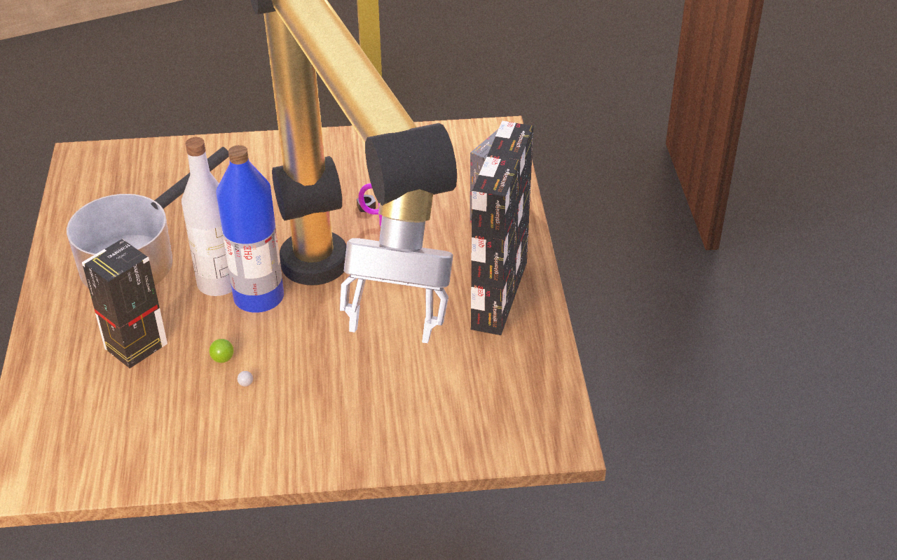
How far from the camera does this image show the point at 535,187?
95.47 inches

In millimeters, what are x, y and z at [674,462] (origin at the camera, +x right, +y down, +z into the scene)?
(510, 412, 2854)

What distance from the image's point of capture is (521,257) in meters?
2.182

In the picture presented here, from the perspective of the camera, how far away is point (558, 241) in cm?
342.9

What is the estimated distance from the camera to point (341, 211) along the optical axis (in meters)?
2.372

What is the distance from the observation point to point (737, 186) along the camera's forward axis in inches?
141.86

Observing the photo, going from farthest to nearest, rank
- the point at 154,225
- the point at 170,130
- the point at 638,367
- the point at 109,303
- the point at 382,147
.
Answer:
the point at 170,130
the point at 638,367
the point at 154,225
the point at 109,303
the point at 382,147

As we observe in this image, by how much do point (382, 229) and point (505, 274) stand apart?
420mm

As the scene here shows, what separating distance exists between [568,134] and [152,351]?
6.513 feet

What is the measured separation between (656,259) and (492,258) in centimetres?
144.0

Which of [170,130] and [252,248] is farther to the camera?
[170,130]

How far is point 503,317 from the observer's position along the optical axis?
211.3 cm

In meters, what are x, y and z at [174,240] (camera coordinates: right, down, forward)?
(-0.501, -0.072, 2.313)

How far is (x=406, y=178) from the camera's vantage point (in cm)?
163.2

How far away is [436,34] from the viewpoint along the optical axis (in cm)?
422.3

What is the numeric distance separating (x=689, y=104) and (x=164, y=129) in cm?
156.2

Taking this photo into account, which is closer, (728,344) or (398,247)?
(398,247)

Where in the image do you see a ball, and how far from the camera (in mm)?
(244,379), 2024 mm
